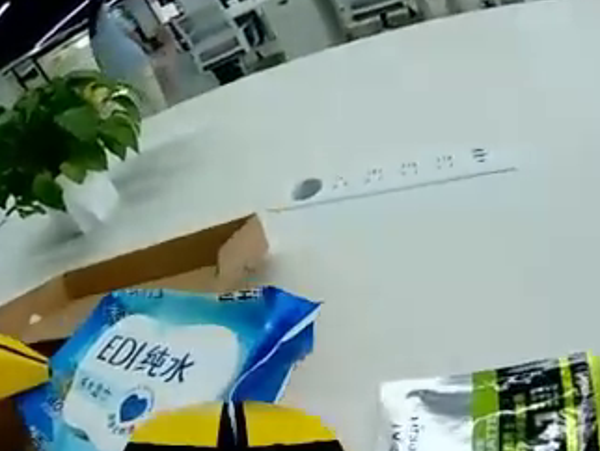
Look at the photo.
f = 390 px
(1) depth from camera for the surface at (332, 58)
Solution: Estimated at 0.830 metres.
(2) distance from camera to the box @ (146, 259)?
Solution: Approximately 0.422 metres.
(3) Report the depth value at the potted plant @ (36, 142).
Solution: About 0.523 metres from the camera.
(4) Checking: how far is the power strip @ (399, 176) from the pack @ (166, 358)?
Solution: Best guess: 0.343 metres.
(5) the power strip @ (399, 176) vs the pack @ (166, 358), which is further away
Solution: The power strip, I'd say.
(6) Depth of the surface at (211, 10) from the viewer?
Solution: Estimated at 2.925 metres.
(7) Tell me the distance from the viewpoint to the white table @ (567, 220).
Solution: The depth is 0.289 metres.
